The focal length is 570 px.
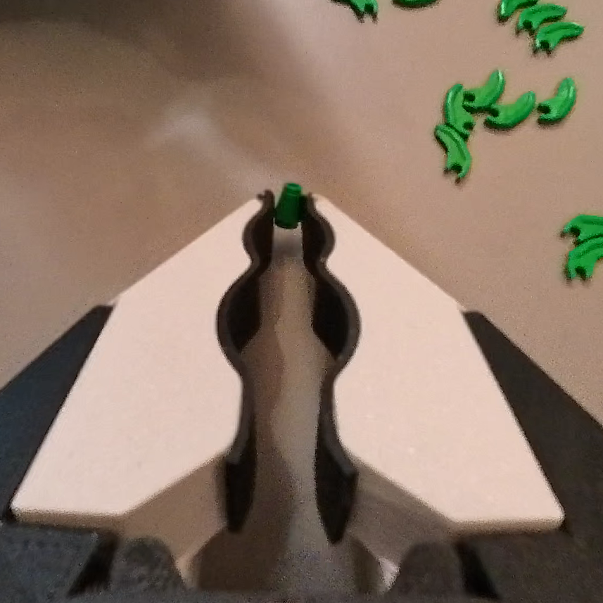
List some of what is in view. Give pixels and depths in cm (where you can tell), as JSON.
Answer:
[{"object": "grey table", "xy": [53, 122], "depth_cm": 17.0}, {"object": "small dark green stud", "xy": [289, 209]}]

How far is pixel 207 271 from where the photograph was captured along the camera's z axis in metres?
0.102

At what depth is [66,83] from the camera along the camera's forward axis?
0.569ft

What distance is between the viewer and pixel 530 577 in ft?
0.204

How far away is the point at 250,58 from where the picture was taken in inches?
7.03

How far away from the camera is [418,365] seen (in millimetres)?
86

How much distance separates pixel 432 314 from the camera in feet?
0.311
